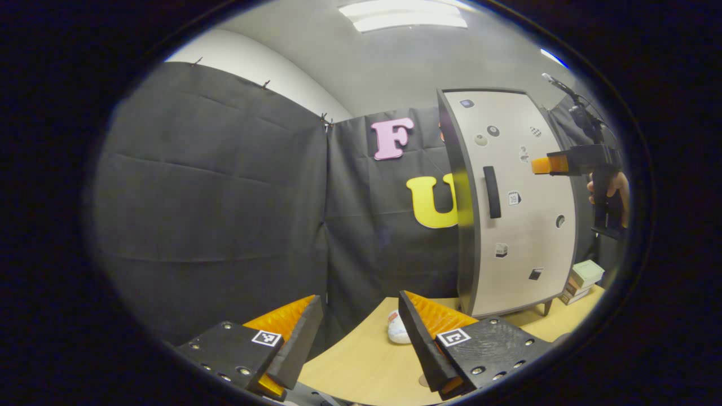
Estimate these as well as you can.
### For this image, determine the depth of point (350, 239). In cm, please. Roughly is fine. Answer in a sentence.
The camera is 102 cm from point (350, 239).

### Estimate the camera's range to point (337, 125). In cm, please. Roughly is fine. Tell me briefly.
128 cm from the camera.

### i need the depth for point (297, 167)
In cm, please. Roughly is fine. Tell me briefly.
Maybe 103 cm.

### Distance of point (432, 88) from the lens (cm)? Roughly is fine. Tell me briefly.
Around 200 cm.

